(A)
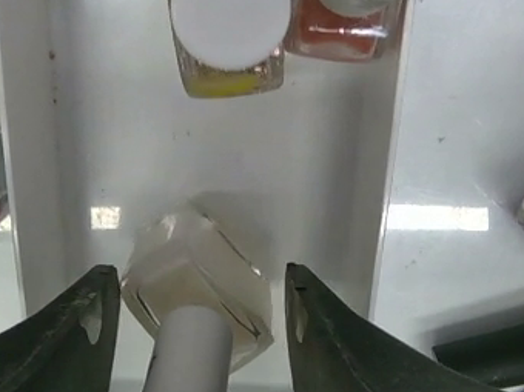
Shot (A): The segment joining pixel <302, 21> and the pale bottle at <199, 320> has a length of 2.5in.
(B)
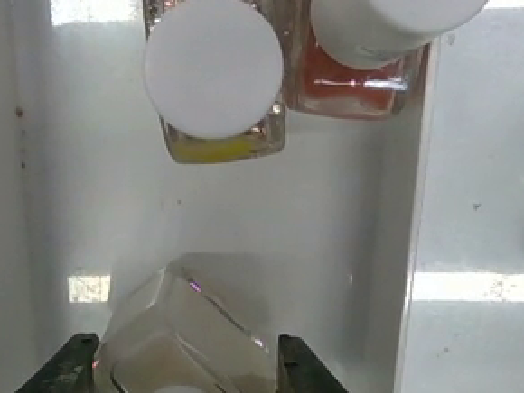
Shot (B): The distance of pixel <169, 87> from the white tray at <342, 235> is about 3.4in.
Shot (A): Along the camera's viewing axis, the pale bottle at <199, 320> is 5.0in out.
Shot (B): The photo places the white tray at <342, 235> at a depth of 6.2in.
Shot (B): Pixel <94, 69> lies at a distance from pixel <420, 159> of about 2.7in.
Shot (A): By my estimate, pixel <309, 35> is 4.4in from the camera.
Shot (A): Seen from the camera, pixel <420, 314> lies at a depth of 6.9in.
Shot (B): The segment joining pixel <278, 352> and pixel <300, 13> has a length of 2.3in.
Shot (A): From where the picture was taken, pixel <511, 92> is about 6.0in away.
